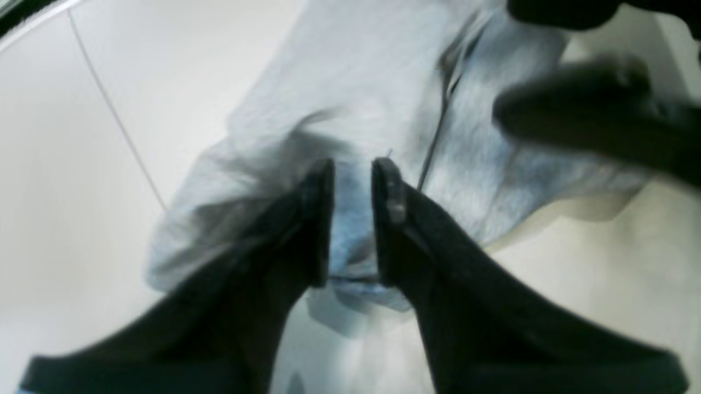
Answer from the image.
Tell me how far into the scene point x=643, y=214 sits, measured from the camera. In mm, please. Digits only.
234
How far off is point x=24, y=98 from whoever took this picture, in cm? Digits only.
22.2
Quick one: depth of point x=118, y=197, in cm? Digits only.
21.4
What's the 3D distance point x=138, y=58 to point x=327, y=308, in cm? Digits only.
24.9
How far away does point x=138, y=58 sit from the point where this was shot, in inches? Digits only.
9.3
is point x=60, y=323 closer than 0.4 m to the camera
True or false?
true
